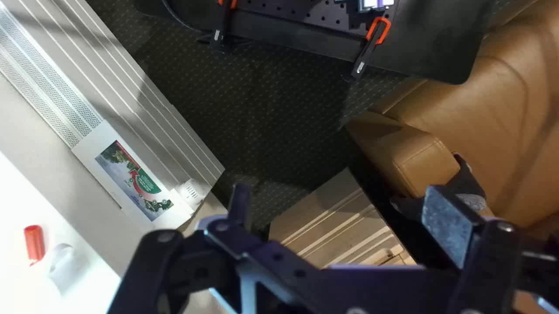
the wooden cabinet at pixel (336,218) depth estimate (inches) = 39
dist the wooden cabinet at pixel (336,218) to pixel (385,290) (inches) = 37
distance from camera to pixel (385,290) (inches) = 3
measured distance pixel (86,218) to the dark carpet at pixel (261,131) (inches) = 32
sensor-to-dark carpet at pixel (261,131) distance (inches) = 55
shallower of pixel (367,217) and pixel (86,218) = pixel (86,218)
